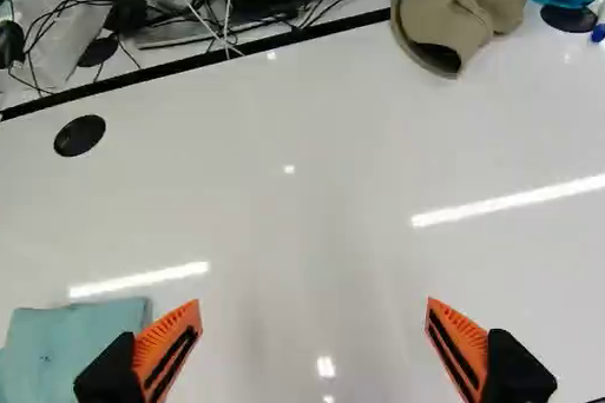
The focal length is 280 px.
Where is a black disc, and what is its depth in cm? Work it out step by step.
Pixel: (81, 133)
Edges: (58, 152), (101, 118)
Apparent size = √((101 − 58)² + (152 − 118)²) = 55 px
Physical size ≈ 8.4 cm
Distance = focal length × physical size ÷ apparent size = 280 × 8.4 ÷ 55 = 42.8 cm
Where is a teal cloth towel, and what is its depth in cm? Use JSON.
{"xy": [51, 344], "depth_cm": 27.3}
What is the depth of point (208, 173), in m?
0.377
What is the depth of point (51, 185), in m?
0.401
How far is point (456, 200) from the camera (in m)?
0.317
